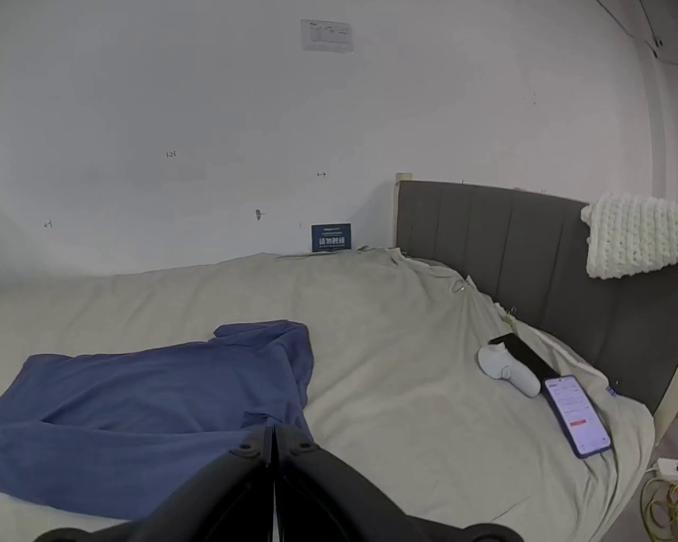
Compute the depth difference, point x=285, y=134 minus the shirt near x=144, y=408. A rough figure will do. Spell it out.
seventy-nine centimetres

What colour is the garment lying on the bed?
Dark blue

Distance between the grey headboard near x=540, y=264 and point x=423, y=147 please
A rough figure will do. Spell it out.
ninety-three centimetres

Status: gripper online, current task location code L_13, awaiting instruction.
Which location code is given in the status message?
The location code given is L_13.

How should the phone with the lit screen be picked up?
It should be gripped gently by its side edges, avoiding pressure on the screen.

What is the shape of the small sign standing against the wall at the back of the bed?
The sign is rectangular.

